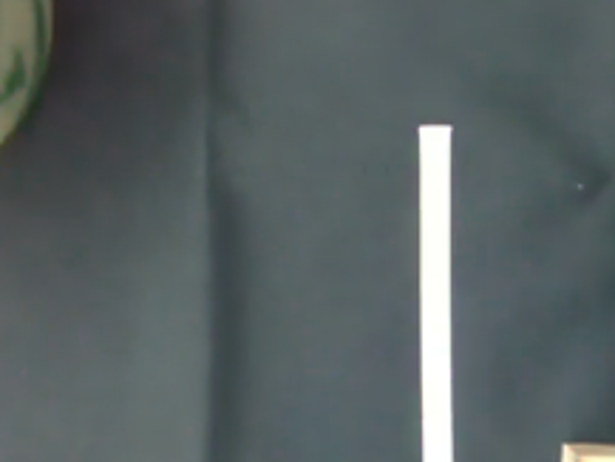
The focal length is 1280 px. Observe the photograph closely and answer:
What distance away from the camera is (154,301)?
1.051 ft

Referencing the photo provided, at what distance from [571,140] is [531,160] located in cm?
1.1

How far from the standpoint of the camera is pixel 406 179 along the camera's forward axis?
318mm

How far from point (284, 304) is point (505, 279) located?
55 millimetres

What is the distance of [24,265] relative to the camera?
0.324m

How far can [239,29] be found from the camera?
0.324 metres

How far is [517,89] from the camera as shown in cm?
31.8

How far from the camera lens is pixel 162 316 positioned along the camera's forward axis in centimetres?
32.0

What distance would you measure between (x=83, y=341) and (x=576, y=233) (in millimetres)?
124

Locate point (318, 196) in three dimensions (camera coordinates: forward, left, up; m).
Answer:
(0.320, -0.003, 0.008)

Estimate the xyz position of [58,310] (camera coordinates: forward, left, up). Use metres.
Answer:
(0.322, 0.060, -0.020)

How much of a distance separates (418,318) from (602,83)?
0.246 ft

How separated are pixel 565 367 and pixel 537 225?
36mm

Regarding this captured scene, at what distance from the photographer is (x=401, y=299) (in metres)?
0.316

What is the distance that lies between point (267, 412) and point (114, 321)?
0.043 meters

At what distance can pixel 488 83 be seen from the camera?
0.319 m

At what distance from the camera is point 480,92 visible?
0.319m

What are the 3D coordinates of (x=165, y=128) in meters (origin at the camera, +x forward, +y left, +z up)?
(0.324, 0.035, 0.025)
